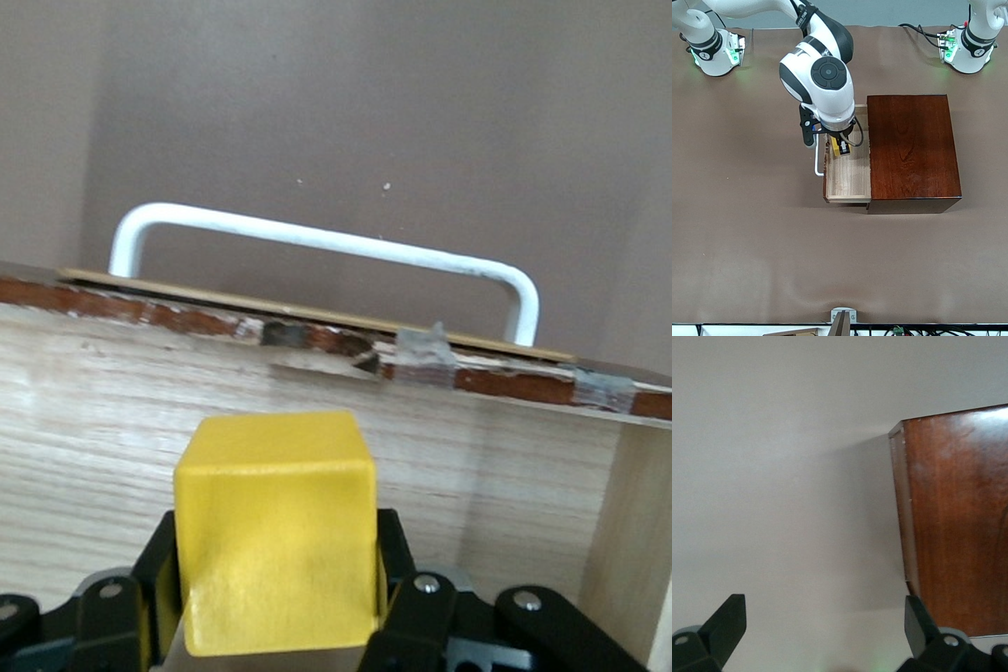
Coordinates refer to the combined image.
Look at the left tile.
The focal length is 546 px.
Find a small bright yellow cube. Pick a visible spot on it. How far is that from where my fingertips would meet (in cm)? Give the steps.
Where the fingertips would meet: at (281, 535), depth ~ 16.4 cm
Small bright yellow cube: at (274, 529), depth ~ 13.6 cm
Forward = object depth - fingertip depth = 13.6 - 16.4 = -2.8 cm
Right of the fingertips ~ 0.0 cm
Down from the fingertips ~ -1.1 cm
Straight-line distance = sqrt(forward**2 + right**2 + down**2) = sqrt((-2.8)**2 + 0.0**2 + (-1.1)**2) = 3.0 cm
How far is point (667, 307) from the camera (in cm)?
36.0
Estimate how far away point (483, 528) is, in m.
0.248
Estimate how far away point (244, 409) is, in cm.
23.5
